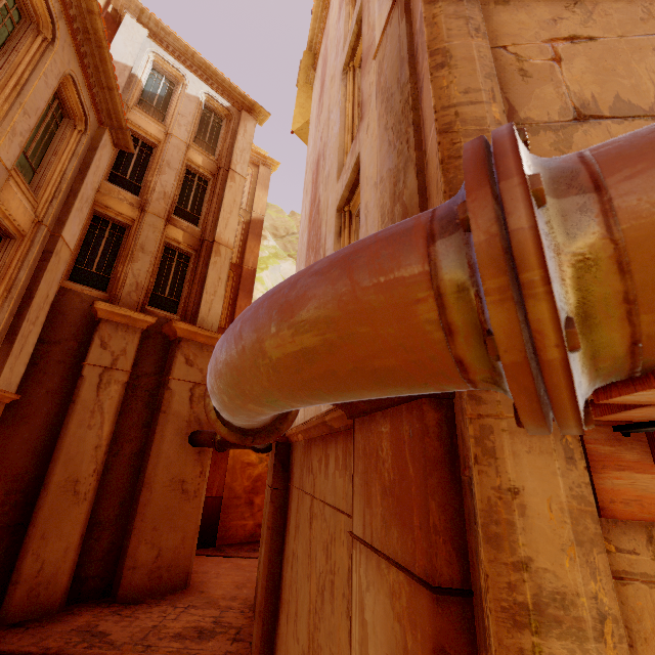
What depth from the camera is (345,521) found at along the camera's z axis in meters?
2.94

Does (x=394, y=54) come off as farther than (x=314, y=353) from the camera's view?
Yes

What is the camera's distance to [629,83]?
179 cm

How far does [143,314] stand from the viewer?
1019 cm

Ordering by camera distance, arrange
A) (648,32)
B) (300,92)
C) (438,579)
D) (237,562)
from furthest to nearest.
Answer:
(300,92) > (237,562) > (648,32) > (438,579)

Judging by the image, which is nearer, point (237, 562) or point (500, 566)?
point (500, 566)

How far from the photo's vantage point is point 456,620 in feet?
3.96

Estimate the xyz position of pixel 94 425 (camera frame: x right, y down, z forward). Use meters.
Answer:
(-6.34, 2.66, 8.91)

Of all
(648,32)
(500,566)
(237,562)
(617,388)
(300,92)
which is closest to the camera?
(617,388)

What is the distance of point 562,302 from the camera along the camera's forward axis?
55 centimetres

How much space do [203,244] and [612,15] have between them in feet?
42.1

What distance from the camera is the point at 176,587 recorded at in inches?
360

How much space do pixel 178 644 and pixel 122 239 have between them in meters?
11.2

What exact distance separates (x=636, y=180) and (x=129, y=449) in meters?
11.8

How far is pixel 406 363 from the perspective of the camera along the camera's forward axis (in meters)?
0.81

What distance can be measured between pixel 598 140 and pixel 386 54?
8.69 ft

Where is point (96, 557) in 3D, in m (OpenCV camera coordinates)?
(-6.05, 6.02, 8.59)

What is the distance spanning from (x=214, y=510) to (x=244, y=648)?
820 centimetres

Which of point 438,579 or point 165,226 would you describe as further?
point 165,226

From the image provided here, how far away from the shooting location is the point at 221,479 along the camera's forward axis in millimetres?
14539

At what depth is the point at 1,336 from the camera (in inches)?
276

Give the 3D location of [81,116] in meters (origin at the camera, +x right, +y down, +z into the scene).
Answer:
(-6.63, -5.70, 8.83)

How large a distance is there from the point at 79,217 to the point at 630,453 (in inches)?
458
